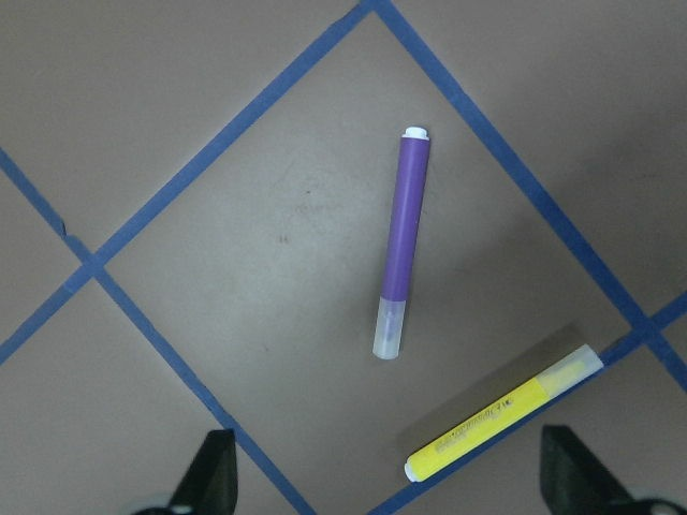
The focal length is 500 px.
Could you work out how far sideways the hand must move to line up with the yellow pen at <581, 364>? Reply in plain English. The TCP must translate sideways to align with the yellow pen at <581, 364>, by 120 mm to the right.
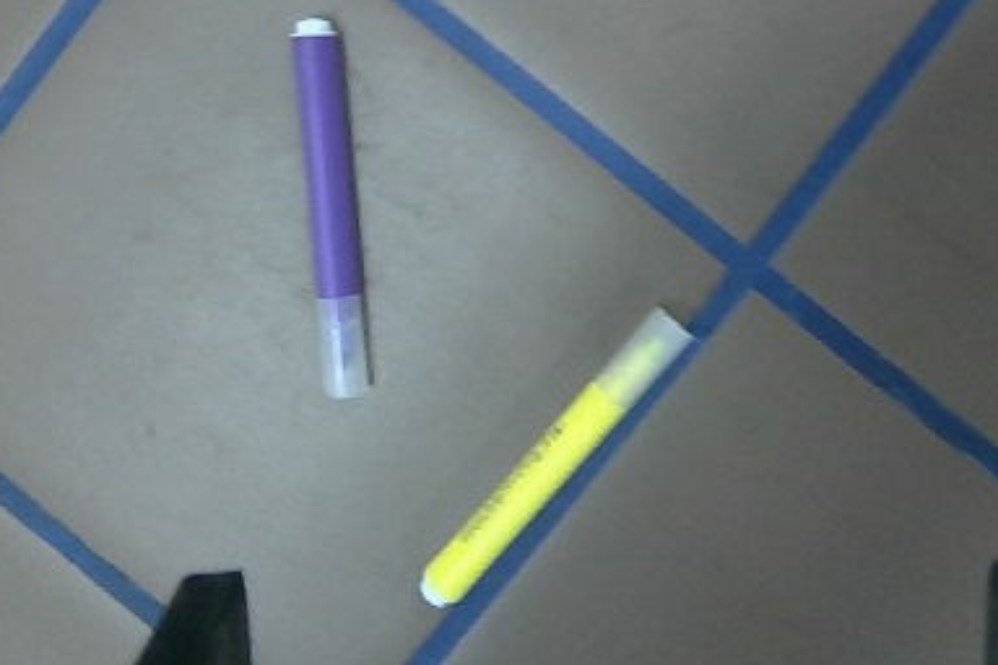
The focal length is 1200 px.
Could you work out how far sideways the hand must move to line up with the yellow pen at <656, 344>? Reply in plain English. The TCP must translate sideways to align with the yellow pen at <656, 344>, by 34 mm to the right.
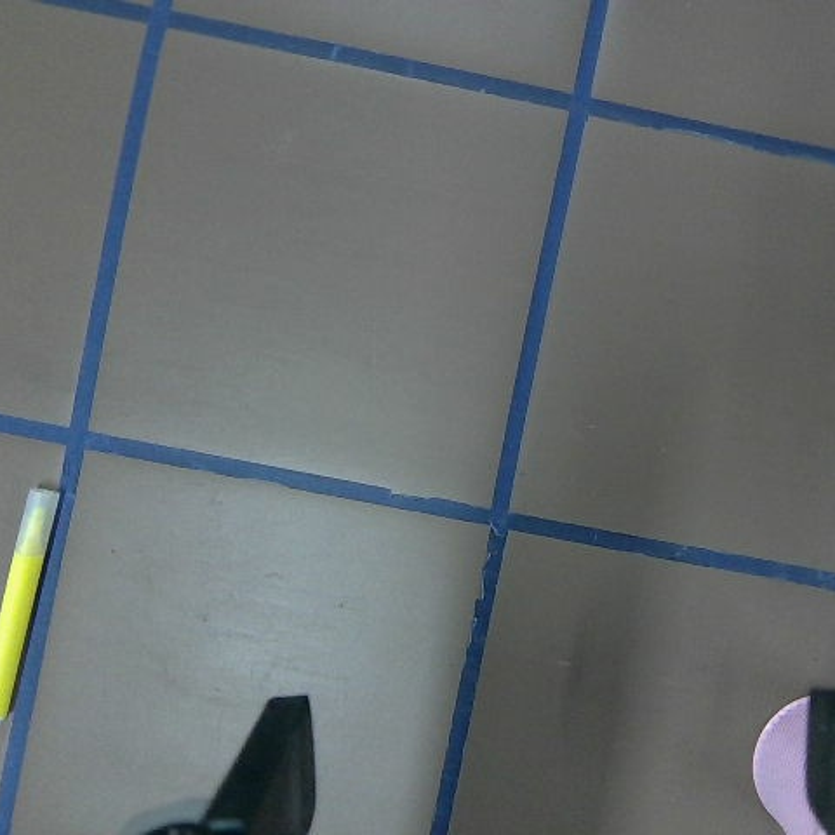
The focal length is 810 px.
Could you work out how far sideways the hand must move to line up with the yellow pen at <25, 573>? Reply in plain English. The TCP must translate sideways to align with the yellow pen at <25, 573>, by 270 mm to the left.
